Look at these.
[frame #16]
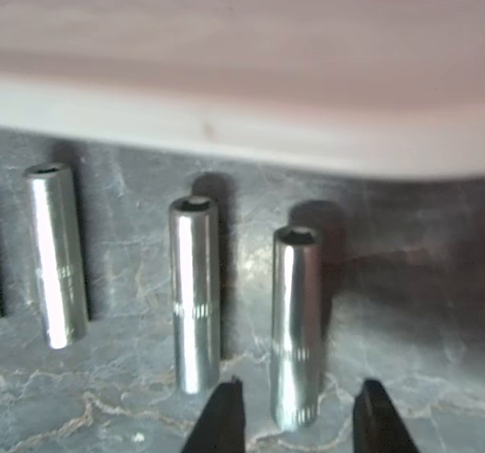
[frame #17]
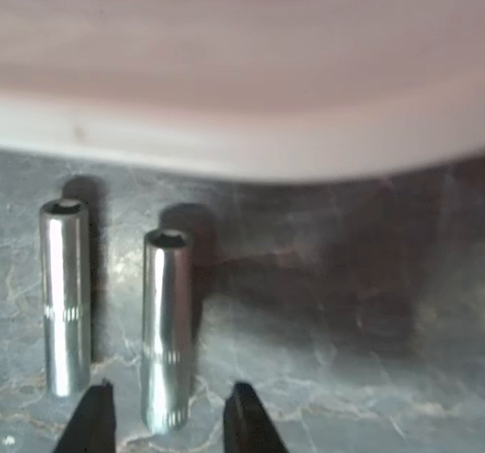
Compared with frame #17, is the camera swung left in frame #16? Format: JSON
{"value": "yes"}
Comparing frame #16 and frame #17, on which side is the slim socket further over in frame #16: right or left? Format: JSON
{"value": "right"}
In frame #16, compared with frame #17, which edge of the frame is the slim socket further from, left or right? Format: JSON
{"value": "left"}
